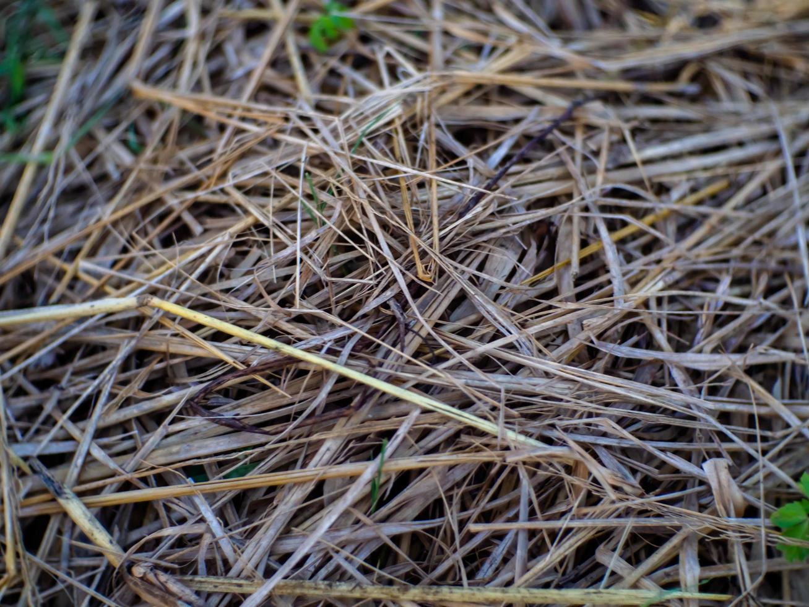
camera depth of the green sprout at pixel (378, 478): 250 millimetres
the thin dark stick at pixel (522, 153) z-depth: 303 millimetres
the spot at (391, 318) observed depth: 270 millimetres
